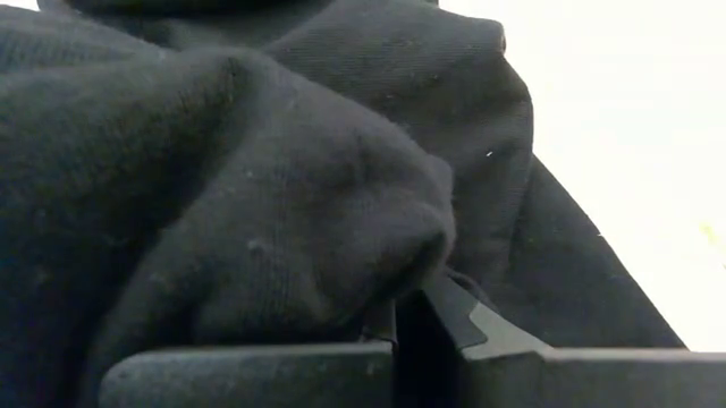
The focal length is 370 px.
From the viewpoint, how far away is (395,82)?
0.362 ft

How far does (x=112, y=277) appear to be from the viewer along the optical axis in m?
0.069

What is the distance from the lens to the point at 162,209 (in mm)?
69

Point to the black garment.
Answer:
[396, 245]

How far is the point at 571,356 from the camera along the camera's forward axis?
1.40 inches

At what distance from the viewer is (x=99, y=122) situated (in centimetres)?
6.3

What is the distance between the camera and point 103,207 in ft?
0.212

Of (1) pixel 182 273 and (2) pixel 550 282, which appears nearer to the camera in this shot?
(1) pixel 182 273

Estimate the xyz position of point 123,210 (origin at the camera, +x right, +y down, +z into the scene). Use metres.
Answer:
(-0.044, 0.001, 0.066)

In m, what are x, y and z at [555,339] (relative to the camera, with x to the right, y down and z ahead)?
(0.061, 0.042, 0.117)

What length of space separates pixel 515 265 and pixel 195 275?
0.104m

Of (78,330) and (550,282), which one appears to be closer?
(78,330)

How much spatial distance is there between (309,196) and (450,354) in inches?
1.44

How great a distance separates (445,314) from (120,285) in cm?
6.2

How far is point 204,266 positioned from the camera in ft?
0.202

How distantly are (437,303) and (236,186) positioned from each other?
4.5 centimetres

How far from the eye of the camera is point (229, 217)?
0.207ft
